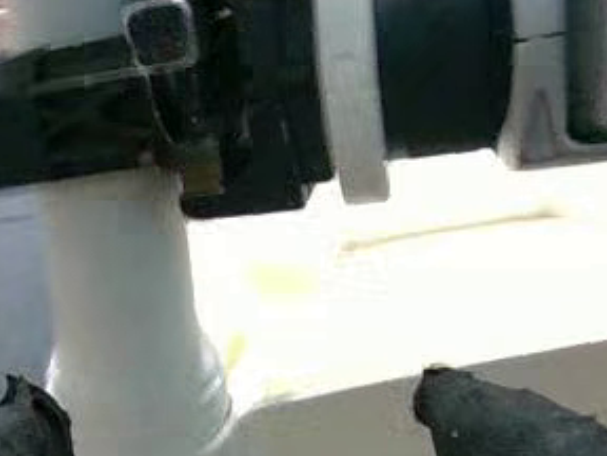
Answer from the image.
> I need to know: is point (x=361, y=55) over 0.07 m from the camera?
yes
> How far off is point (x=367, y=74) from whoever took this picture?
15.7 cm
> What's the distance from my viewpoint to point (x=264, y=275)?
38.3 cm
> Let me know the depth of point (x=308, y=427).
22.8 cm
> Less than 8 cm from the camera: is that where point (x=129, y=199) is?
no
